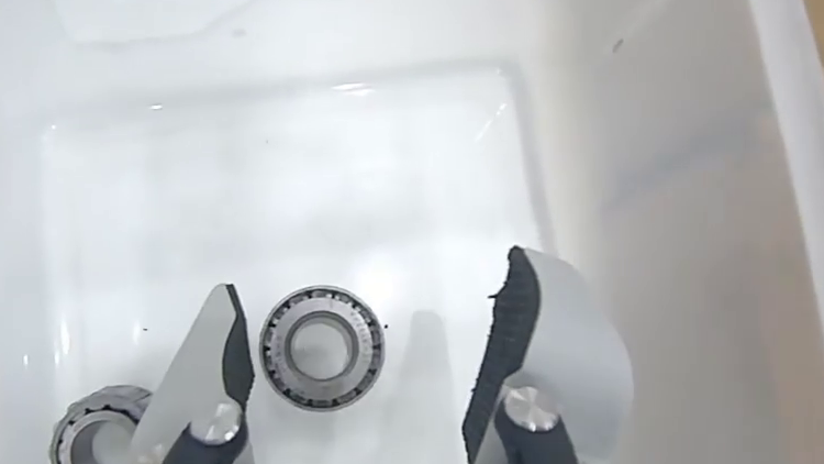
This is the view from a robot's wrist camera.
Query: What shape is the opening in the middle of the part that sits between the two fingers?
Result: The opening is round.
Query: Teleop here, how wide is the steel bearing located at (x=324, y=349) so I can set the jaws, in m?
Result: 0.039m
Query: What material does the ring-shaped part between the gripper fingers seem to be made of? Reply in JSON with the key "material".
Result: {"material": "metal"}
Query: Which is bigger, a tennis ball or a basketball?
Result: A basketball is bigger than a tennis ball.
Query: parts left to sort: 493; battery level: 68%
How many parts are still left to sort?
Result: There are 493 parts left to sort.
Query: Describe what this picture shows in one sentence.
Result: A gripper with two pale fingers lined with dark pads is held over a white bin containing two bearings.
